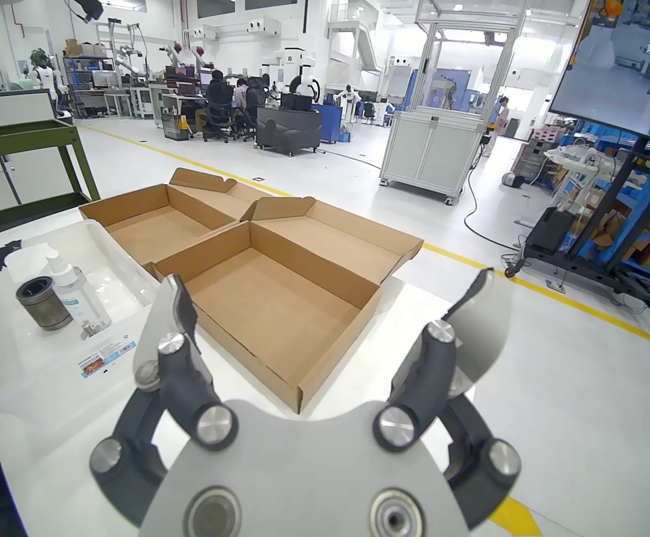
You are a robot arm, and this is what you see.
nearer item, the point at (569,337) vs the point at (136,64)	point at (569,337)
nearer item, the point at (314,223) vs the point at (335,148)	point at (314,223)
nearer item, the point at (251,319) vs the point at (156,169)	point at (251,319)
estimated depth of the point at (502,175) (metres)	4.29
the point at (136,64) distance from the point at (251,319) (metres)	7.43
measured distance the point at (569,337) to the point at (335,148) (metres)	4.24
